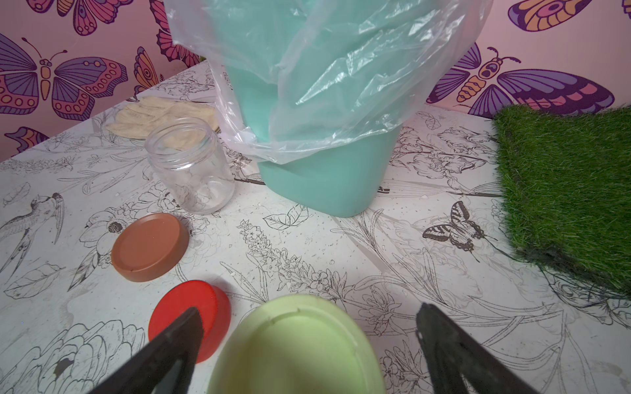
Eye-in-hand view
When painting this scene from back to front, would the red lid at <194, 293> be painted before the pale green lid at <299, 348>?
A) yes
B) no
A) yes
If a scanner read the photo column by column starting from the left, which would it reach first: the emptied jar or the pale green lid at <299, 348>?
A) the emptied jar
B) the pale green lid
A) the emptied jar
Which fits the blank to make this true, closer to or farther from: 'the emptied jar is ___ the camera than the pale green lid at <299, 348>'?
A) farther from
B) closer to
A) farther from
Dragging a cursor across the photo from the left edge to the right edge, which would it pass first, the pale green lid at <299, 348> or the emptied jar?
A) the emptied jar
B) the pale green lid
A) the emptied jar
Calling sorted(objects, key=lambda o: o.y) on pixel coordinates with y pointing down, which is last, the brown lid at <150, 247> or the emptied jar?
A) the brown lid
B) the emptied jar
A) the brown lid
